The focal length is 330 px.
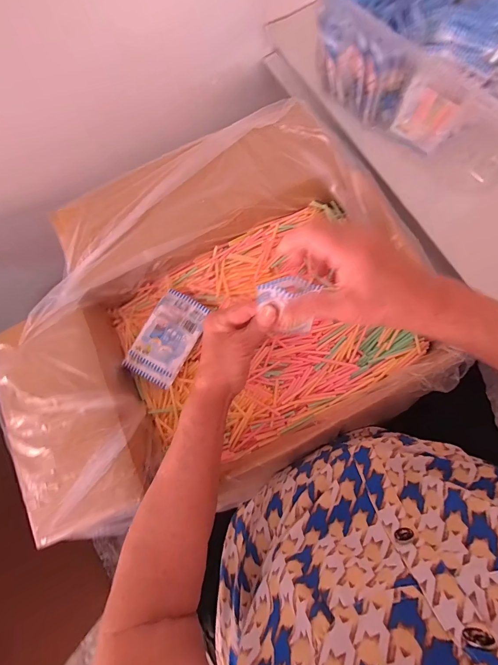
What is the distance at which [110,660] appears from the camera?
23.9 centimetres

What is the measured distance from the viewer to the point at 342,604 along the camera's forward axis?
21.4cm

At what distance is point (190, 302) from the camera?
0.45 metres

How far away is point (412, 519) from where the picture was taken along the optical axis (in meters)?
0.27

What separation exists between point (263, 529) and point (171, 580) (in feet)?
0.31

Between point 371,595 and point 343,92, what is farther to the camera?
point 343,92

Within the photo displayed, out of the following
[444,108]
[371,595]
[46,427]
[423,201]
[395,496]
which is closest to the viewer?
[371,595]

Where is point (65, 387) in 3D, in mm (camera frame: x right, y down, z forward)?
(-205, 61, 371)

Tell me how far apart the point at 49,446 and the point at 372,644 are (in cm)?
32.6

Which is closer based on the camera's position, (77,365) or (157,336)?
(77,365)

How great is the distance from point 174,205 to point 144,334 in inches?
6.69

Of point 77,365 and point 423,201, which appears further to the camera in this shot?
point 423,201

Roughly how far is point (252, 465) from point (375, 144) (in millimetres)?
451

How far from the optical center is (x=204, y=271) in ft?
1.51

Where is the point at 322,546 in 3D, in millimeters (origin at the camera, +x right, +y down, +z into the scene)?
(60, 174, 271)

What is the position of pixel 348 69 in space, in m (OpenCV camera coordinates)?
(0.126, -0.335, 0.417)

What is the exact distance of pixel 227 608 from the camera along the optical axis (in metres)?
0.34

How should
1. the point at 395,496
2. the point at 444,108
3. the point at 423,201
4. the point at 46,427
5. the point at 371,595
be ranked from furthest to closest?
the point at 423,201, the point at 444,108, the point at 46,427, the point at 395,496, the point at 371,595

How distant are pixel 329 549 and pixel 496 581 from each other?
10.8 centimetres

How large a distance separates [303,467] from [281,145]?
1.292ft

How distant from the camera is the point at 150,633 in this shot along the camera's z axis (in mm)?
252

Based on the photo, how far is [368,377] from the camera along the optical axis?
16.62 inches

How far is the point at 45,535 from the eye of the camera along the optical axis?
34.3cm
